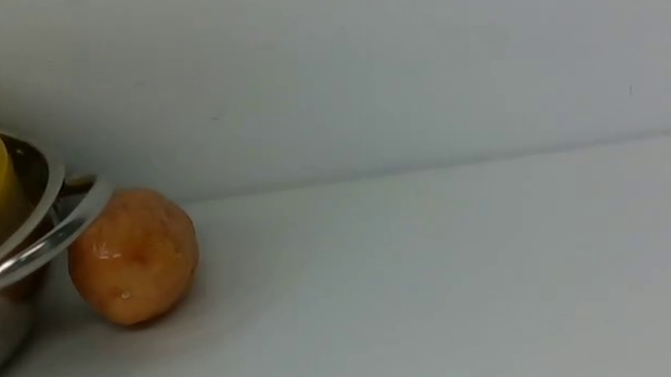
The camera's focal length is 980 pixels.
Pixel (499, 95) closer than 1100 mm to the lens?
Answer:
yep
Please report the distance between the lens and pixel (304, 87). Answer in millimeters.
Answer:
575 mm
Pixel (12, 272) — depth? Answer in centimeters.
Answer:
41.9 cm
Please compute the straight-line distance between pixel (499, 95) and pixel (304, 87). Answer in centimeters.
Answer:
11.3 cm
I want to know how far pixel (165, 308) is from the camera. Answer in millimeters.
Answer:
478 mm
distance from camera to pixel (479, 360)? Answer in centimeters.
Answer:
41.3 cm
